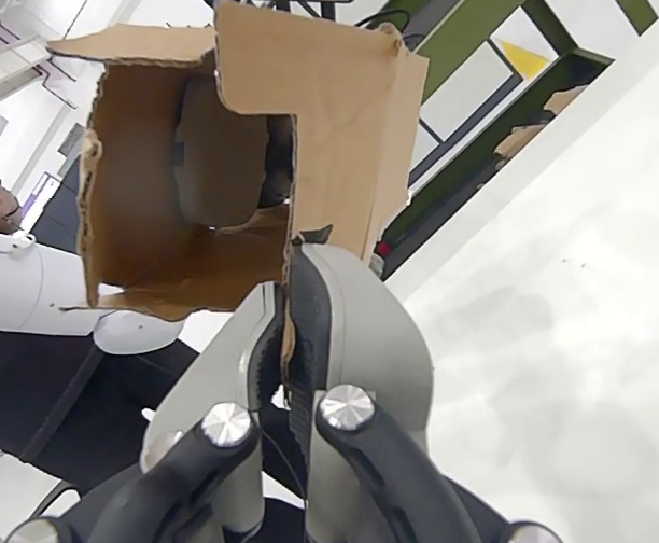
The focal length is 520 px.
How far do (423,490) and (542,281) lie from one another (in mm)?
508

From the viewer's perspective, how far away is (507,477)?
445 millimetres

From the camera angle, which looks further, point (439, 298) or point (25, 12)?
point (25, 12)

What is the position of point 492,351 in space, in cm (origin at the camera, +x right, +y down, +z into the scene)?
(16.2, 8.4, 53.9)

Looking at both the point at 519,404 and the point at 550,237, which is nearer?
the point at 519,404

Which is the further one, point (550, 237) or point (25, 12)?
point (25, 12)

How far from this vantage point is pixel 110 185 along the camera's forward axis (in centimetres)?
15.8

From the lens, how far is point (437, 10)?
0.839 meters

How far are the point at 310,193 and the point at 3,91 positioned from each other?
6435 millimetres

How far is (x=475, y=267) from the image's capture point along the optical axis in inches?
25.06

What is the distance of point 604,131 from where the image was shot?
1.919 feet

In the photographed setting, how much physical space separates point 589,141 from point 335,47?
1.838ft

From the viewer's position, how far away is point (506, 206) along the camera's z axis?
0.654 m

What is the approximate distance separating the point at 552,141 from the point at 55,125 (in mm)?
6004

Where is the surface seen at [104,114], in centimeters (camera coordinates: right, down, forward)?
(-6.7, -4.6, 14.7)

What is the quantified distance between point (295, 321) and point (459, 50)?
63.0 cm

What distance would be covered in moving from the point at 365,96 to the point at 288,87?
0.021m

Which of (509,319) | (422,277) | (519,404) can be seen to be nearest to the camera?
(519,404)

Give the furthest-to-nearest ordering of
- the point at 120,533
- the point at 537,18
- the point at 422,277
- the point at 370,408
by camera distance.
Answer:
1. the point at 537,18
2. the point at 422,277
3. the point at 370,408
4. the point at 120,533

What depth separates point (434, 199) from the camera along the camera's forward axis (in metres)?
1.048

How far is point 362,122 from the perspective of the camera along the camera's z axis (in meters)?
0.136

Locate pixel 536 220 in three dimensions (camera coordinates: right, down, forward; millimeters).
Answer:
(228, -57, 596)

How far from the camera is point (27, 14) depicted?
5430mm
